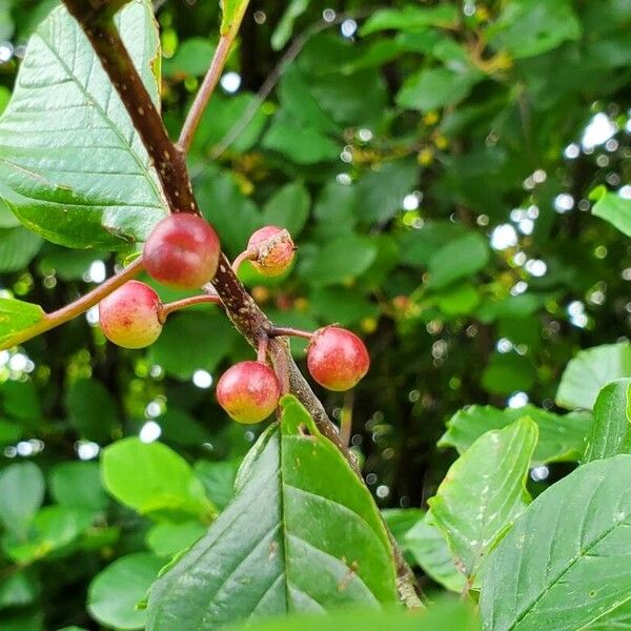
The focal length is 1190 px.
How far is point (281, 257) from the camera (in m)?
0.135
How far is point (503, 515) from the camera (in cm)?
15.8
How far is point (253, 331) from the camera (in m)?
0.128
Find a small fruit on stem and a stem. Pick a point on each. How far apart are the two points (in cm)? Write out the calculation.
Small fruit on stem: at (182, 251), depth ≈ 11.2 cm
Stem: at (207, 87), depth ≈ 12.6 cm
Offset across the image ≈ 1.8 cm
Depth offset = 12.6 - 11.2 = 1.4 cm
Distance = √(offset across the image² + depth offset²) = √(1.8² + 1.4²) = 2.3 cm
